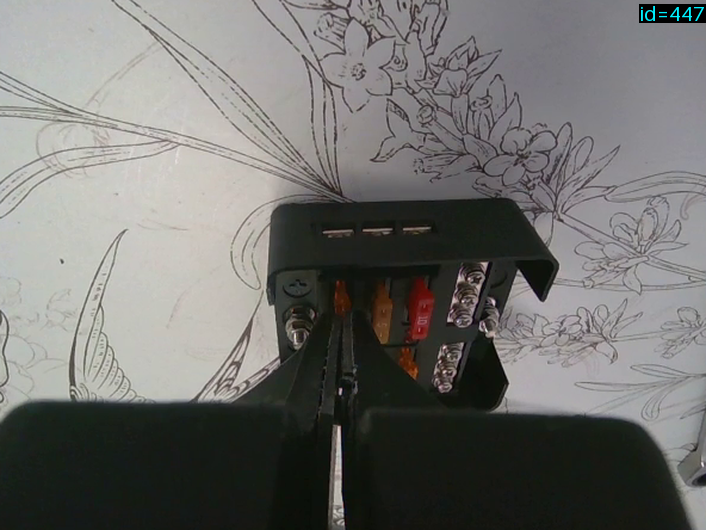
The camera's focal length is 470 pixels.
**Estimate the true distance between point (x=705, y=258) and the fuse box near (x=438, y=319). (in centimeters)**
12.8

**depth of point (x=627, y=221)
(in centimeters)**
17.8

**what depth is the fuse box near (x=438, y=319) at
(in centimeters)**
15.7

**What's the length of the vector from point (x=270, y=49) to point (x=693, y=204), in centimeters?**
16.3

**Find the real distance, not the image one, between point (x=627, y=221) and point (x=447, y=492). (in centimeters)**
18.0

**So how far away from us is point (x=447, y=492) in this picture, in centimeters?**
3.1

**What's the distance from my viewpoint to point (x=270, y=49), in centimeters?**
12.3

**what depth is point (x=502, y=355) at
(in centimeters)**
22.5

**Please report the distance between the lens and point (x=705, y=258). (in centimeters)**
19.7

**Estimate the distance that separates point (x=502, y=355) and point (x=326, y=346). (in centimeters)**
14.4

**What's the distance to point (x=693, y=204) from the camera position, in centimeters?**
17.6

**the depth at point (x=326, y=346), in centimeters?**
10.6

